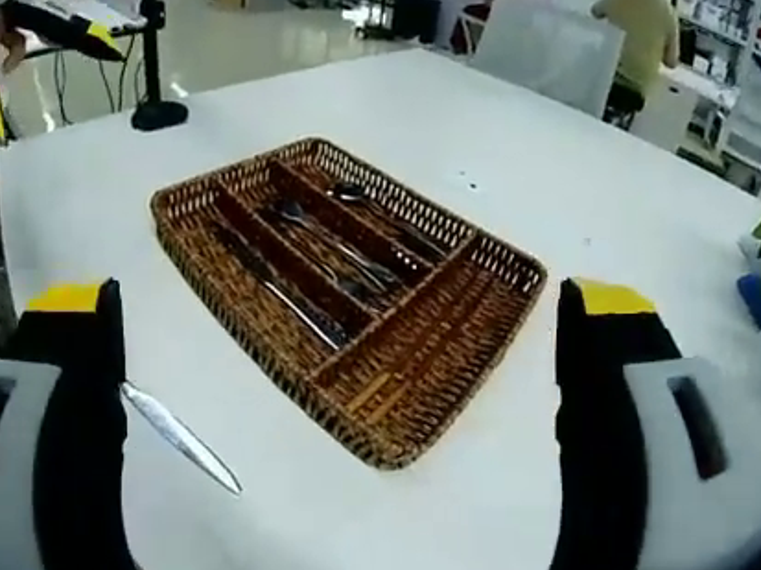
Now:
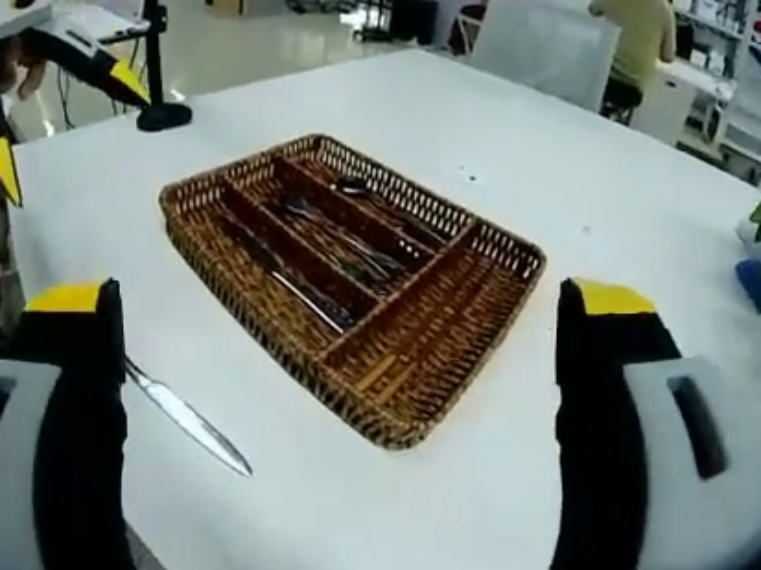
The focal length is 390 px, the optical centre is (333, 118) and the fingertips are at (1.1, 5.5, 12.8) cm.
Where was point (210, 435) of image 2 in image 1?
[199, 450]
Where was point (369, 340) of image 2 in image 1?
[362, 356]
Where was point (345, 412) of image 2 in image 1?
[337, 431]
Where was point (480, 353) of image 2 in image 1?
[477, 372]
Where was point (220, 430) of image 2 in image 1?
[209, 446]
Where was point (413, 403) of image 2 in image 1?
[407, 421]
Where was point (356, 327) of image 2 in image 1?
[350, 344]
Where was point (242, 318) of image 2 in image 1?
[233, 330]
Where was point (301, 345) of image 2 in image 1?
[292, 363]
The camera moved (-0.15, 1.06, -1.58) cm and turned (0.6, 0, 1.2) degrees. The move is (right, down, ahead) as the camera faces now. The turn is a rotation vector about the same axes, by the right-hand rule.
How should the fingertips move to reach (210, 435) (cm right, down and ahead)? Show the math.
Match in image 1: (199, 450)
Lens distortion: too large to triangulate
Estimated depth ≈ 20.5 cm
Right of the camera ≈ -9.2 cm
Down from the camera ≈ 23.5 cm
From the fingertips = (right, down, depth) - fingertips = (-9.2, 23.5, 20.5) - (1.1, 5.5, 12.8) = (-10.3, 18.0, 7.7) cm
Between the fingers? no
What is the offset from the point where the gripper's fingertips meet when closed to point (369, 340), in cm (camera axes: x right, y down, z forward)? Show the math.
Match in image 1: (362, 356)
Lens distortion: too large to triangulate
Estimated depth ≈ 29.8 cm
Right of the camera ≈ 3.1 cm
Down from the camera ≈ 19.2 cm
From the fingertips = (right, down, depth) - fingertips = (3.1, 19.2, 29.8) - (1.1, 5.5, 12.8) = (2.0, 13.7, 17.0) cm
Between the fingers? no
